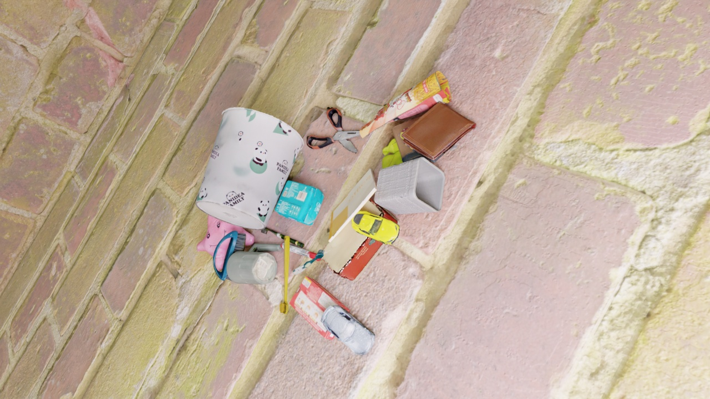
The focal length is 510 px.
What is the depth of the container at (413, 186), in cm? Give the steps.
Edges: (376, 185), (444, 185)
Real size across the view ≈ 13.9 cm
Apparent size = 444 - 376 = 68 px
Depth = focal length × real size / apparent size = 510 × 13.9 / 68 = 104.2 cm
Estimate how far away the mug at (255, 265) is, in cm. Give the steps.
Edges: (226, 266), (277, 269)
Real size across the view ≈ 12.9 cm
Apparent size = √((277 - 226)² + (269 - 266)²) = 51 px
Depth = focal length × real size / apparent size = 510 × 12.9 / 51 = 129.0 cm
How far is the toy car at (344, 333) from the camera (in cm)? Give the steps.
Edges: (324, 310), (370, 349)
Real size across the view ≈ 12.0 cm
Apparent size = √((370 - 324)² + (349 - 310)²) = 60 px
Depth = focal length × real size / apparent size = 510 × 12.0 / 60 = 102.0 cm
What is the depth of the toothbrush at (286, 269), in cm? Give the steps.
Edges: (288, 235), (283, 313)
Real size across the view ≈ 18.7 cm
Apparent size = √((288 - 283)² + (313 - 235)²) = 78 px
Depth = focal length × real size / apparent size = 510 × 18.7 / 78 = 122.3 cm
